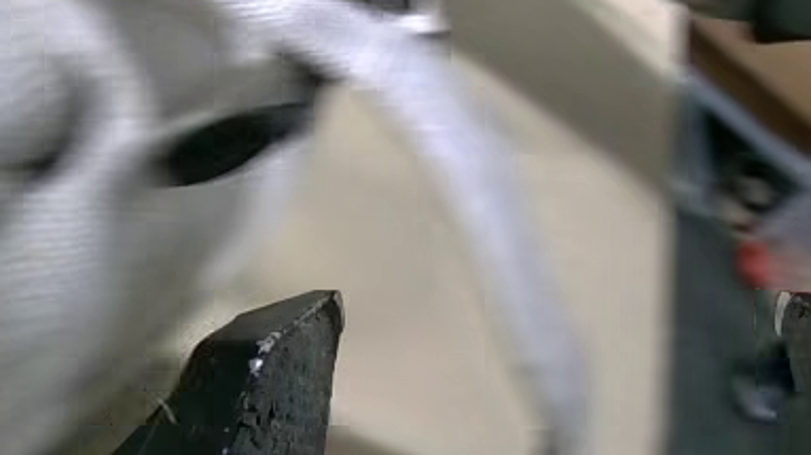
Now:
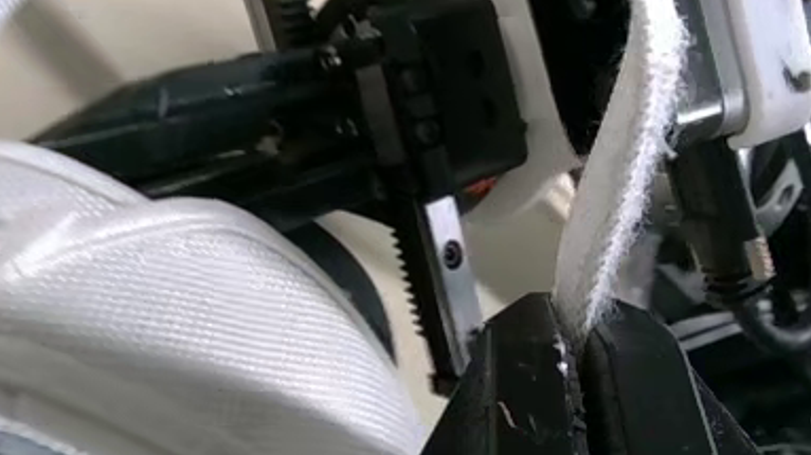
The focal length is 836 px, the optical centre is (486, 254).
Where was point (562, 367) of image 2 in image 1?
on the gripper
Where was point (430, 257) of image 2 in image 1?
out of view
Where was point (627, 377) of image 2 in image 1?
on the gripper
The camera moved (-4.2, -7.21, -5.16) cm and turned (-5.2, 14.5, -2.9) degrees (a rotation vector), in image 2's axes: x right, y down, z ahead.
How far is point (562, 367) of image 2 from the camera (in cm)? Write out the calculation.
Same point in image 1: it moves with the camera, so can't triangulate
Estimated depth ~ 7.3 cm
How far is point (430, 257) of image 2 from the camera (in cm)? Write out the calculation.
Same point in image 1: out of view, so can't triangulate
Estimated depth ~ 16.9 cm
